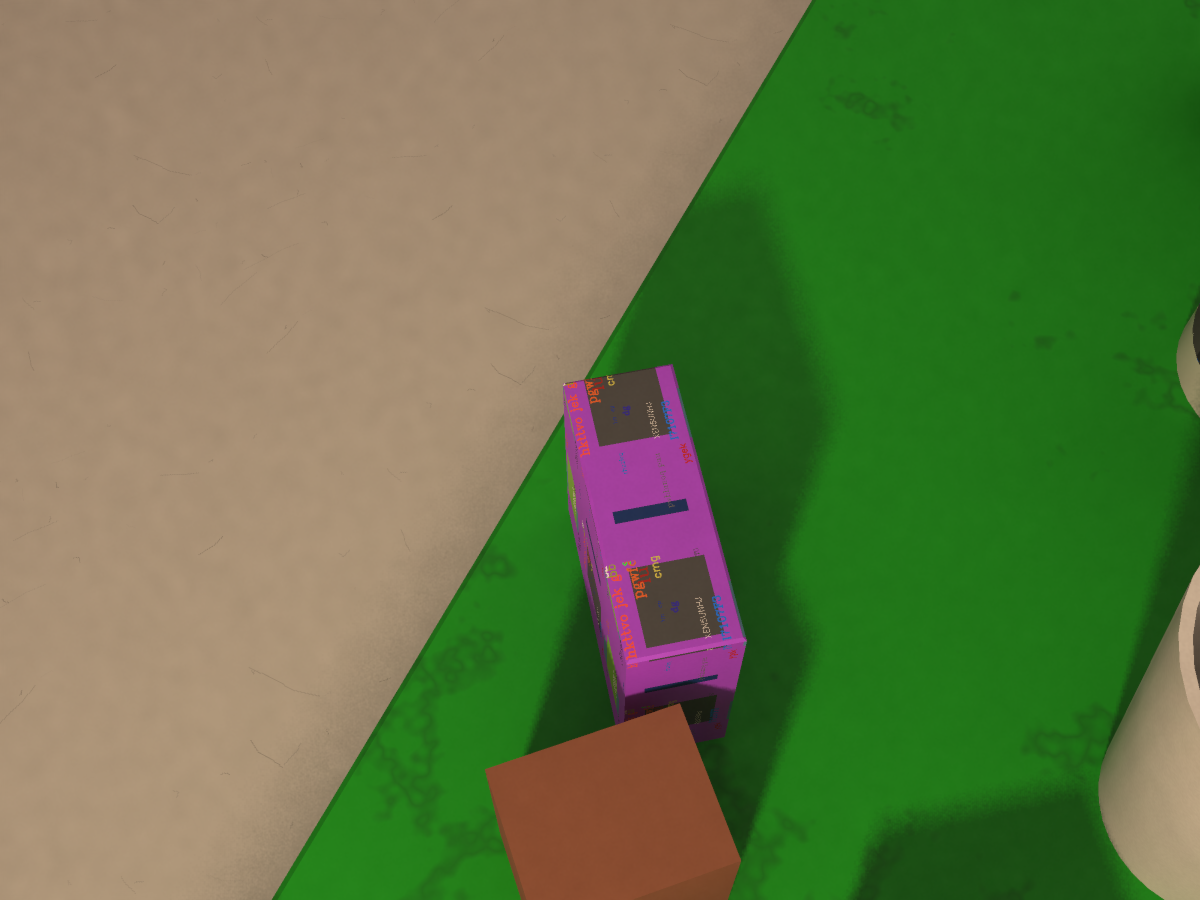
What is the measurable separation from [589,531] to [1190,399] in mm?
204

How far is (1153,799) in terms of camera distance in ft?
1.163

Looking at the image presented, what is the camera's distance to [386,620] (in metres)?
1.210

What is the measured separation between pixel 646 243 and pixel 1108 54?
34.08 inches

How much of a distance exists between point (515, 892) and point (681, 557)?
10.6 cm

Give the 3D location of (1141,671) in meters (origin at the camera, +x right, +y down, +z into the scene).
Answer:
(0.152, 0.062, 0.424)

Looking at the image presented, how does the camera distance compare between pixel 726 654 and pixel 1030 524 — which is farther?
pixel 1030 524

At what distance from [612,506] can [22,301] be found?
44.48 inches

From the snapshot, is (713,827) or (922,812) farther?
(922,812)

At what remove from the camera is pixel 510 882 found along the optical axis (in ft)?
1.300

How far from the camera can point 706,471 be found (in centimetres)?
45.4

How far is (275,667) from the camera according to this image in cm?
119.1

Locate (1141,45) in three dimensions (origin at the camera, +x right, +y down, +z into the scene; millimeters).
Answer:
(192, -143, 535)

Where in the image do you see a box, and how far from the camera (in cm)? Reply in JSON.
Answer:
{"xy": [651, 551], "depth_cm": 36.0}

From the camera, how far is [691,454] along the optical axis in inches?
14.67

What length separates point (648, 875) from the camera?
0.339 m

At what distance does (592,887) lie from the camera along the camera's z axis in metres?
0.337

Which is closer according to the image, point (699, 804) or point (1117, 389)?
point (699, 804)
